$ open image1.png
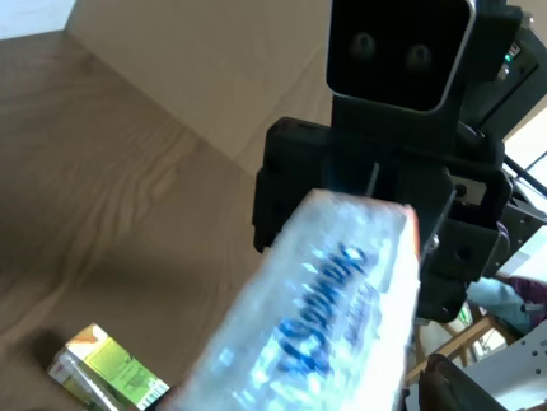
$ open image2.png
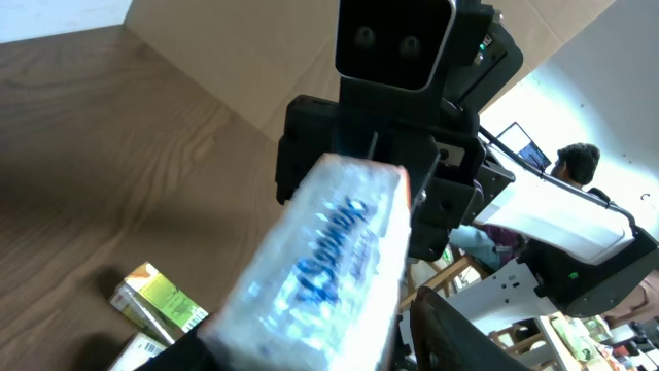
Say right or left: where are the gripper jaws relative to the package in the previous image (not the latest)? right
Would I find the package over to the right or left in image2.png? left
